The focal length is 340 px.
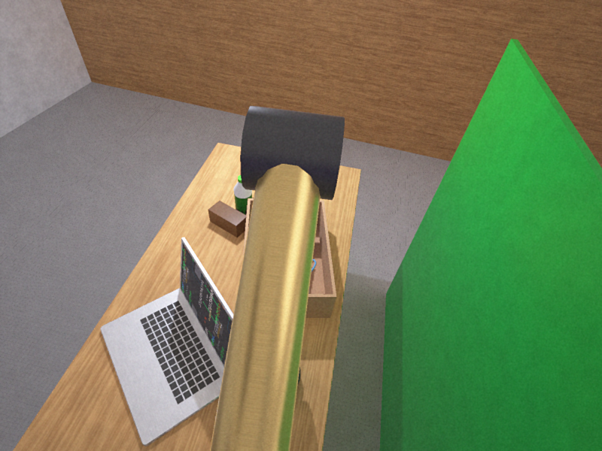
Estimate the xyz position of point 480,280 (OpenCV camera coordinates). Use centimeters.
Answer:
(49.3, 15.2, 94.0)

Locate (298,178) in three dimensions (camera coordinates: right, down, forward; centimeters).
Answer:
(-0.3, -4.5, 32.6)

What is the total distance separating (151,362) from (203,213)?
55.0cm

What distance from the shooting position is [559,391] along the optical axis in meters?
0.58

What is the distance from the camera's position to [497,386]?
761 millimetres

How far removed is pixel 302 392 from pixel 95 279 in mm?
1748

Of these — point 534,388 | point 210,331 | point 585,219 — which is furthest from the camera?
point 210,331

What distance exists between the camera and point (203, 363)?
88.7cm

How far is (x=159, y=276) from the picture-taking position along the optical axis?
106.7 cm

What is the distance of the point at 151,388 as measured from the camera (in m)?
0.84

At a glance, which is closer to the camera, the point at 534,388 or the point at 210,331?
the point at 534,388

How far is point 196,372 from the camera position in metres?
0.87

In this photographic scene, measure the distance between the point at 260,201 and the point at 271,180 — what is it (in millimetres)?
23

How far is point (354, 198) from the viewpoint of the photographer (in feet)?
4.53

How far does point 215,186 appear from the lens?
1.37 meters

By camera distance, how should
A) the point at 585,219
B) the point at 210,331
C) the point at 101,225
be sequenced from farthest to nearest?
the point at 101,225, the point at 210,331, the point at 585,219

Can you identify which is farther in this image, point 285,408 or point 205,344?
point 205,344

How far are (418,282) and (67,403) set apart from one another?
129.6 cm

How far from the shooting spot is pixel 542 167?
759 millimetres

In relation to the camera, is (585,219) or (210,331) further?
(210,331)

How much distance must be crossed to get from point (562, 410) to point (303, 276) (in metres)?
0.56

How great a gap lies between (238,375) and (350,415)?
163.9 cm

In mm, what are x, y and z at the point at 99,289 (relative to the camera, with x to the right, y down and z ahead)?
(-1198, 383, 2037)
